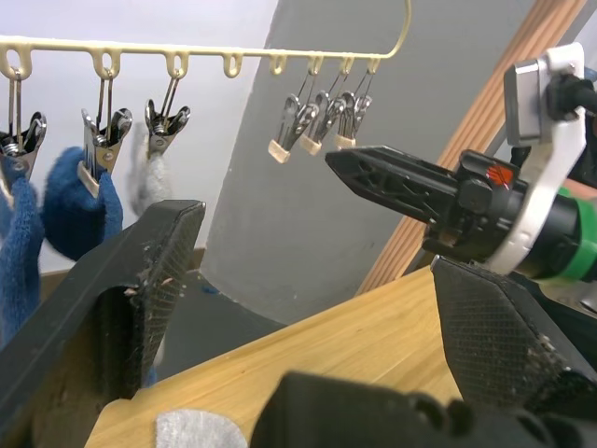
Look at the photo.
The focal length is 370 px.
point (x=530, y=211) camera depth: 0.177 m
depth to point (x=109, y=395): 0.065 m
less depth (point (x=475, y=282) vs point (x=472, y=114)): point (x=475, y=282)
distance from camera to point (x=131, y=296): 0.062 m
